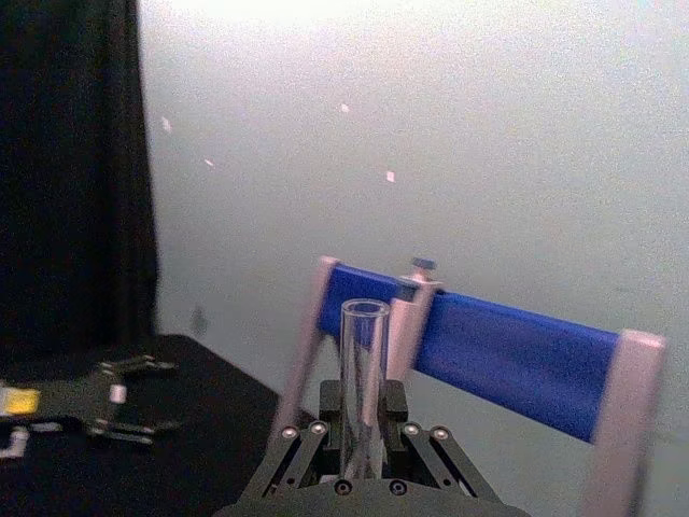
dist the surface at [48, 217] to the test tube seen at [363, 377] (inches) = 38
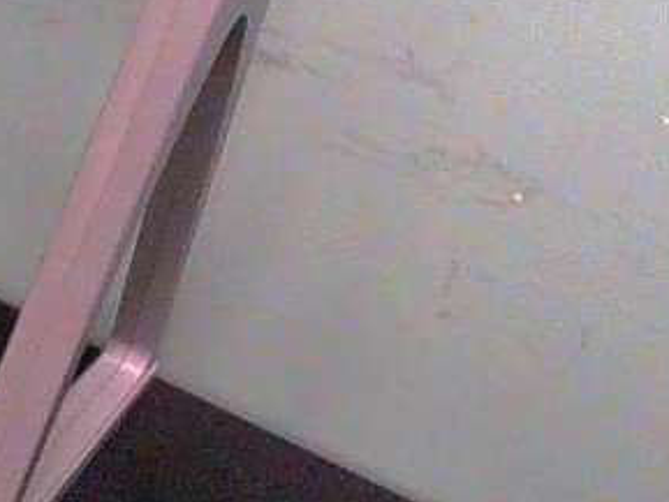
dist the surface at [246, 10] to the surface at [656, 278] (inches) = 8
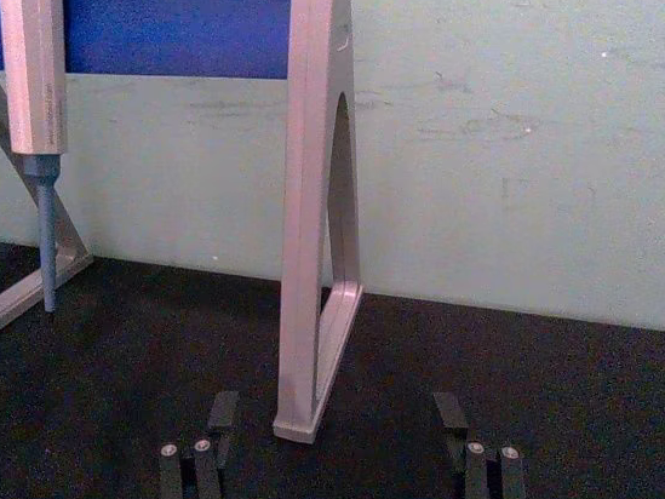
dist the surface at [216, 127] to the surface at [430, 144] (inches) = 7
